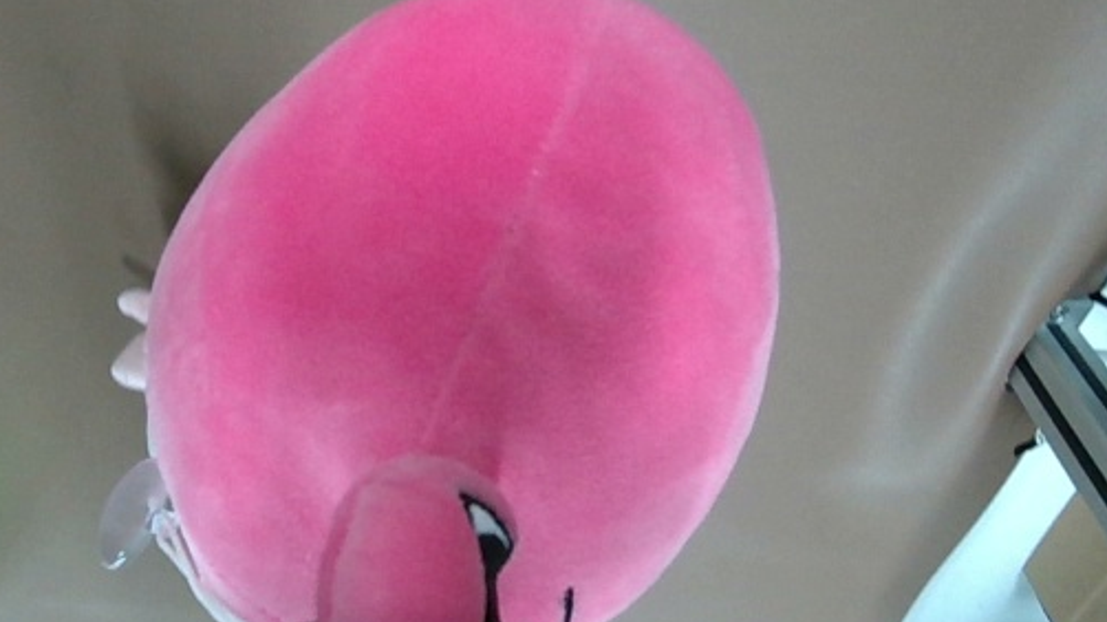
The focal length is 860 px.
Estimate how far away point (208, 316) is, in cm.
16.5
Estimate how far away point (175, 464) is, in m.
0.170
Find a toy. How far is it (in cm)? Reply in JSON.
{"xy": [466, 294], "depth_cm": 16.0}
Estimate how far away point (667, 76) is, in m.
0.186
